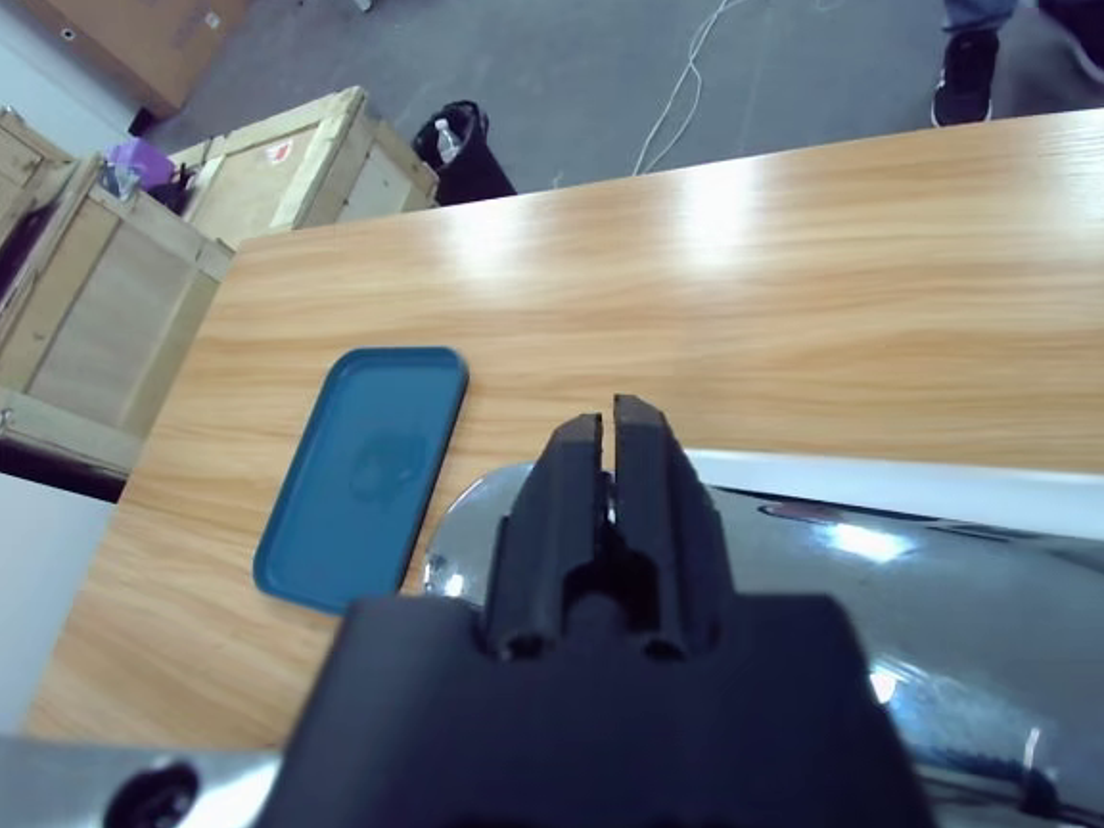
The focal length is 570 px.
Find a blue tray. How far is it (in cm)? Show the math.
Position in the image: (359, 476)
Edges: (314, 609), (405, 348)
Size in pixels = sqrt((405 - 314)^2 + (609 - 348)^2) = 276 px
Real size: about 23.5 cm
Depth = focal length * real size / size in pixels = 570 * 23.5 / 276 = 48.5 cm
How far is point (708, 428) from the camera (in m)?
0.37
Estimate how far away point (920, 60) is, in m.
1.29
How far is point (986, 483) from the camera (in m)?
0.12
